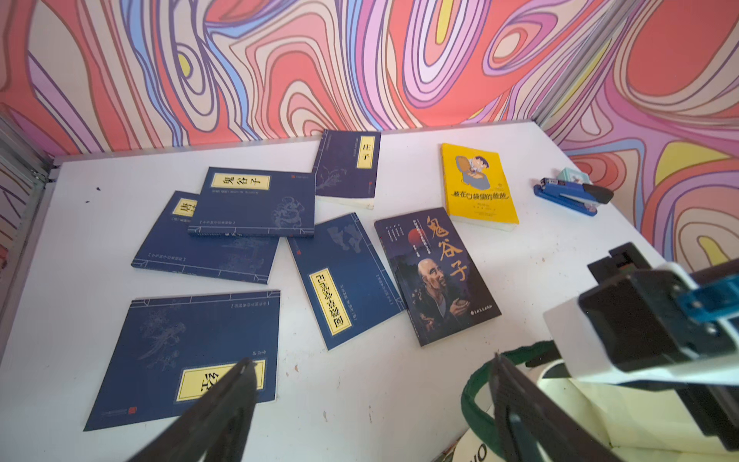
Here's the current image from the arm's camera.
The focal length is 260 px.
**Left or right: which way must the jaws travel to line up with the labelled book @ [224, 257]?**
left

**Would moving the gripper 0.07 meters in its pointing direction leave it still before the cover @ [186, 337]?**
yes

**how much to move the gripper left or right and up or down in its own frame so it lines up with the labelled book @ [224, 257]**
0.220 meters left, then 0.126 meters down

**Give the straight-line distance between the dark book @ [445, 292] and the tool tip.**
0.361 meters

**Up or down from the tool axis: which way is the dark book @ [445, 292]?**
down

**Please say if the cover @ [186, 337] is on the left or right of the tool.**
left

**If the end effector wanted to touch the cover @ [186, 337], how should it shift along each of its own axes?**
0.236 meters left, then 0.180 meters down, then 0.173 meters forward

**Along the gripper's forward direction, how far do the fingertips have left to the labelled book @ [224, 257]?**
0.266 meters

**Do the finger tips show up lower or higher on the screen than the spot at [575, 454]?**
higher

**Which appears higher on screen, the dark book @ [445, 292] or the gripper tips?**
the dark book @ [445, 292]

